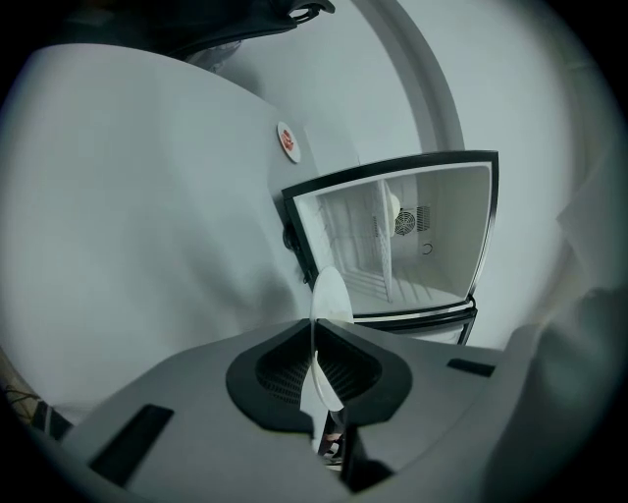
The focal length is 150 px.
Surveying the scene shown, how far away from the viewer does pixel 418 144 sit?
22.67 inches

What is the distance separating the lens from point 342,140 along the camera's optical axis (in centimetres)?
66.8

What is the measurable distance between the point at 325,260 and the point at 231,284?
264 mm

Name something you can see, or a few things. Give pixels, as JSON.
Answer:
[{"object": "plate", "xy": [330, 294]}]

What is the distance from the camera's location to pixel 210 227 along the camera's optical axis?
0.588ft

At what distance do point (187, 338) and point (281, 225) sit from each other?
0.28 m

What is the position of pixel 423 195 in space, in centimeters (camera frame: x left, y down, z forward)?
(-35.6, -17.1, 39.7)

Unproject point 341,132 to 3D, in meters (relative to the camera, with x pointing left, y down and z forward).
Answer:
(-0.154, -0.606, 0.645)

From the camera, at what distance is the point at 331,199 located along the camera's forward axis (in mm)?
481

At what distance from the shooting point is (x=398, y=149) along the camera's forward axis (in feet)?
2.03

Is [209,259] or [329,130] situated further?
[329,130]

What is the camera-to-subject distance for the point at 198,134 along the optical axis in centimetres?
15.8

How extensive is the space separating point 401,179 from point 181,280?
21.85 inches

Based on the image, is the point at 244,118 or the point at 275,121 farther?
the point at 275,121

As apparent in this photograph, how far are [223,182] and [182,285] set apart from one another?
0.16m

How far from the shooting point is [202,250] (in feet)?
0.54

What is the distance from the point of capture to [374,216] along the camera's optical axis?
1.566 feet

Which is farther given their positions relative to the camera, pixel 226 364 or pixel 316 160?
pixel 316 160
